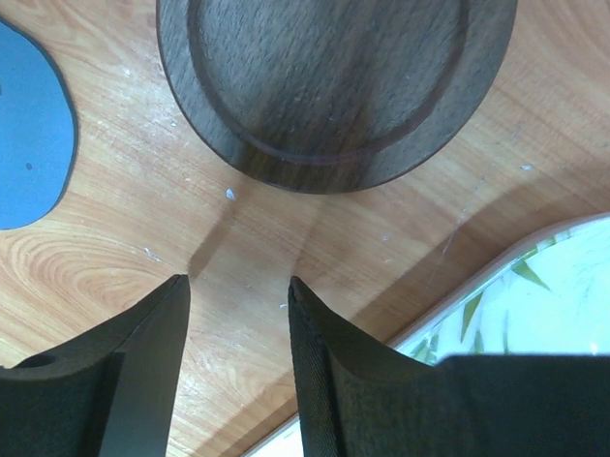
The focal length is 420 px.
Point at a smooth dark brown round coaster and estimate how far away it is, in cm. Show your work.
Position in the image: (328, 87)
Opposite edges: (175, 96), (483, 96)
Size in the image = 483 - 175 = 308 px
Physical size ≈ 8.3 cm
Distance from the camera = focal length × physical size / size in the image = 420 × 8.3 / 308 = 11.3 cm
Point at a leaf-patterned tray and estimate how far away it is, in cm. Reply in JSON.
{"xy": [567, 295], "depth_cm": 13.2}
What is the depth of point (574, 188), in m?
0.12
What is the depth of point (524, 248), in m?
0.12
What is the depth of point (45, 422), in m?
0.05
